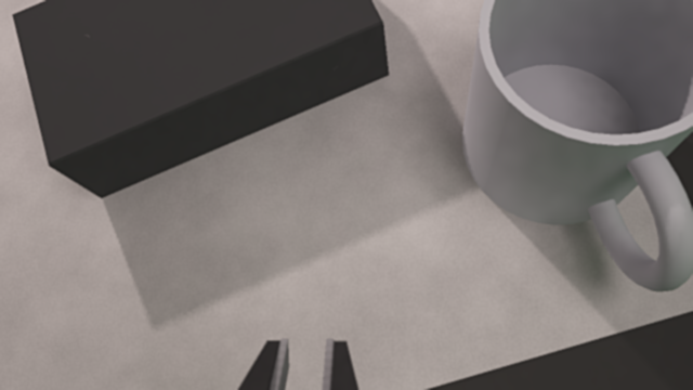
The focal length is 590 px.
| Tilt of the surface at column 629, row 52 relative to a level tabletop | 90 deg |
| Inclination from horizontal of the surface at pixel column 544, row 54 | 90 deg |
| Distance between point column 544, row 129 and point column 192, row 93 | 5.2 inches |
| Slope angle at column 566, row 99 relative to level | 0 deg |
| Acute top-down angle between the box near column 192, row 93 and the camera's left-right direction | 22 deg |
